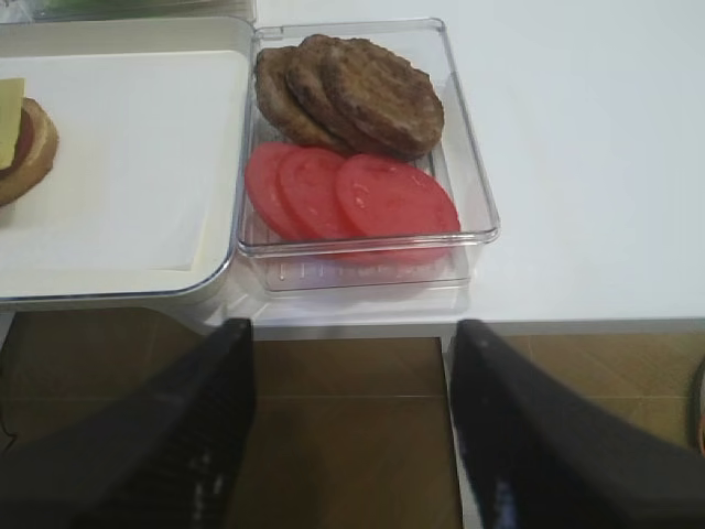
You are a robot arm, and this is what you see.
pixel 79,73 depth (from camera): 42.1 centimetres
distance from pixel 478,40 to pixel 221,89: 21.1 centimetres
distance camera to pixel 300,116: 32.5 centimetres
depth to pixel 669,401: 105.6 centimetres
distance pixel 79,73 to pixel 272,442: 79.4 centimetres
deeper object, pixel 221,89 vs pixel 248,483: Pixel 248,483
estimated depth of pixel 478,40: 44.4 centimetres
